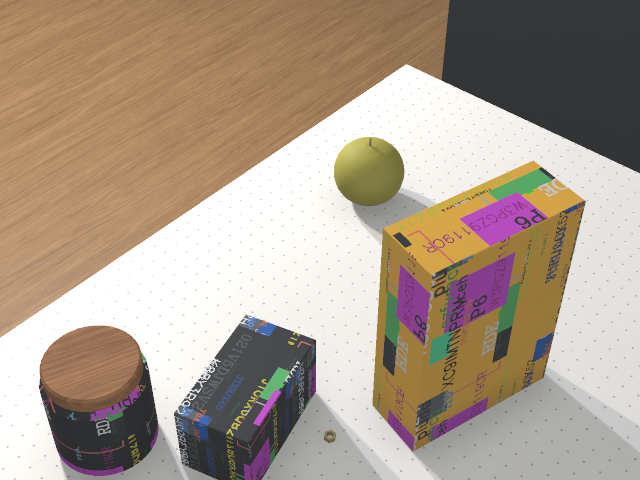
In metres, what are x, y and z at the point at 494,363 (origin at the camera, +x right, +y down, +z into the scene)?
(0.148, 0.105, 0.861)

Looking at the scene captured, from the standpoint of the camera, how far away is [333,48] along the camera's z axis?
100.47 inches

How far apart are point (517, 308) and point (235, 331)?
241 mm

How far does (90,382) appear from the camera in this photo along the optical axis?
0.800m

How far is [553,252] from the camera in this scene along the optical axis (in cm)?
80.5

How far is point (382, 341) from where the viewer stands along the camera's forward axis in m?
0.840

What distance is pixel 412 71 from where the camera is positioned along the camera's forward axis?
1.301 m

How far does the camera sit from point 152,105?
2371 millimetres

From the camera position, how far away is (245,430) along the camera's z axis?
31.56 inches

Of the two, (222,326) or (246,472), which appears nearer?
(246,472)

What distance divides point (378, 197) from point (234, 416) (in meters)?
0.347

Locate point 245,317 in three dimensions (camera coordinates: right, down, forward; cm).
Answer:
(-6.5, 6.8, 89.0)

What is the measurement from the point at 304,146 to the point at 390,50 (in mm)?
1422

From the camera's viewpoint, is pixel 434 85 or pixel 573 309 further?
pixel 434 85

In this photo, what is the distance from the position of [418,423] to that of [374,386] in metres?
0.060

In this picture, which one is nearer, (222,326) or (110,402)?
(110,402)

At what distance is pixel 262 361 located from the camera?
85.3cm
